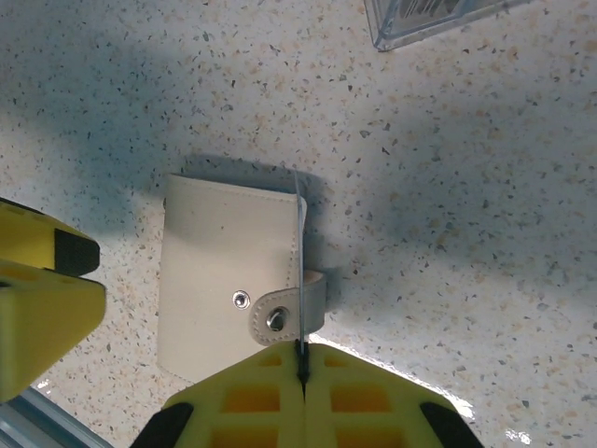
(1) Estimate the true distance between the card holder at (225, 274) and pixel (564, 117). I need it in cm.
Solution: 15.0 cm.
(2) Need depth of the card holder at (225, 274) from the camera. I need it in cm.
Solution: 17.0 cm.
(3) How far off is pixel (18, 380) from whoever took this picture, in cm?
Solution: 10.5 cm.
